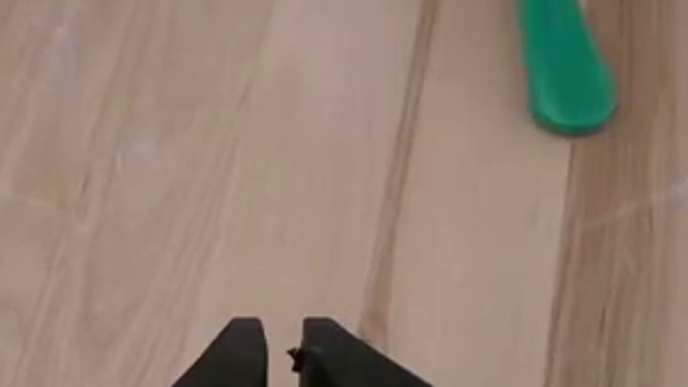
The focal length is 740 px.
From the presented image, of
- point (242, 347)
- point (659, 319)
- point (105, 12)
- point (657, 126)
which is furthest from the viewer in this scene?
point (105, 12)

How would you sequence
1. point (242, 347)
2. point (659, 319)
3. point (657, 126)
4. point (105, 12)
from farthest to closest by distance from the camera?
point (105, 12), point (657, 126), point (659, 319), point (242, 347)

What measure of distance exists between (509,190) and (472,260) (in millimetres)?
24

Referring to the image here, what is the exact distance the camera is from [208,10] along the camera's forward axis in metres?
0.251

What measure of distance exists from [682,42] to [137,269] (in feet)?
0.571

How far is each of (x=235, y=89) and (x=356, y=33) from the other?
1.69 inches

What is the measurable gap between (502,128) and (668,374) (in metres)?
0.079

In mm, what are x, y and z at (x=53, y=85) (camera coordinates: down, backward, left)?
(-37, -241, 99)

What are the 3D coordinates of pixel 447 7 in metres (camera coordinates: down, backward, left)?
(-0.059, -0.247, -0.031)

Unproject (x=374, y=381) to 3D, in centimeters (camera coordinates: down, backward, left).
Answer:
(2.1, -8.3, -0.3)

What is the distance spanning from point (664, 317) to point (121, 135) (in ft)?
0.538

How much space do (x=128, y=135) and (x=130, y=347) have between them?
0.228 ft

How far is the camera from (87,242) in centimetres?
21.9

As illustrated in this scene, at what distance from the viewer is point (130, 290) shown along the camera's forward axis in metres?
0.213

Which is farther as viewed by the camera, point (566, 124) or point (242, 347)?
point (566, 124)

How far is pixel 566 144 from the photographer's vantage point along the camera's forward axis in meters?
0.227

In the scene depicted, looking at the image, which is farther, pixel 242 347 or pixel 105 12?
pixel 105 12

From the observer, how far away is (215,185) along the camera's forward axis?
8.87 inches

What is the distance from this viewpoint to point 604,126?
0.229 m

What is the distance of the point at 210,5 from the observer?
251mm

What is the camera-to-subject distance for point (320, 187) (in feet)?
0.735

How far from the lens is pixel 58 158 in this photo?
9.08 inches

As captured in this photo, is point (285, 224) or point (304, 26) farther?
point (304, 26)
